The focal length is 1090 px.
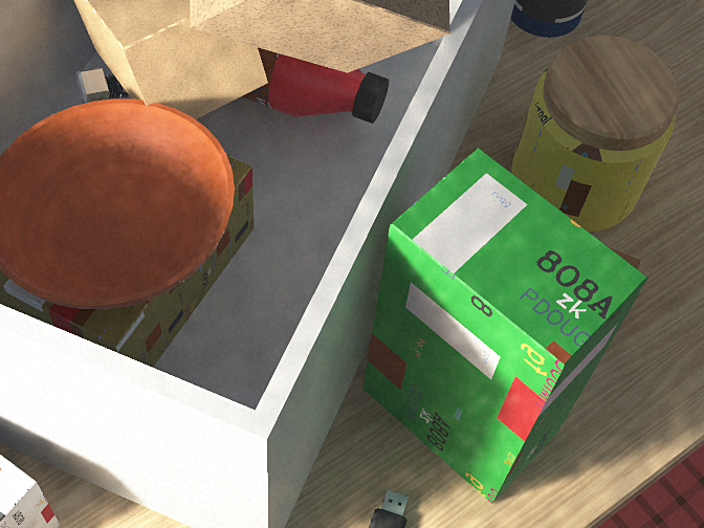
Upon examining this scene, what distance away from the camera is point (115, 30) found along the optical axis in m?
0.571

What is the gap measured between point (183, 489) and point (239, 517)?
3.0 cm

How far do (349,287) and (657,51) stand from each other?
1.296 feet

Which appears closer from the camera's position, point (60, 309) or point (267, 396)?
point (267, 396)

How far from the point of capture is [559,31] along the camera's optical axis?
2.527ft

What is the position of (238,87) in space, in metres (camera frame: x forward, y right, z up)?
(0.612, -0.064, 0.099)

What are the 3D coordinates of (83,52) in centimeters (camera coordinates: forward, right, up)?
(72.1, -17.7, 13.9)

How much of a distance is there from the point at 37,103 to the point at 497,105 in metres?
0.300

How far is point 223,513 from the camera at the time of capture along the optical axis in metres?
0.535

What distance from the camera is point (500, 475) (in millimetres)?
562

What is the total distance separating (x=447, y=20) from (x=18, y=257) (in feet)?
0.812

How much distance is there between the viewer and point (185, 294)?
61.5 cm

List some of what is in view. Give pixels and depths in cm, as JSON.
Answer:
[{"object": "plug", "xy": [390, 511], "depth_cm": 58.1}, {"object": "box", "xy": [491, 321], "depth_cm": 46.5}, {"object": "jar", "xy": [597, 128], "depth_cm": 60.7}]

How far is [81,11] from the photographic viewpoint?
63.7 cm

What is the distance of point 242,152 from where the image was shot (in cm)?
70.2

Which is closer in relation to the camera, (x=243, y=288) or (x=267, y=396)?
(x=267, y=396)

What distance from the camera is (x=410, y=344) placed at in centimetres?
54.0

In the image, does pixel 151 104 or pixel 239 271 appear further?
pixel 239 271
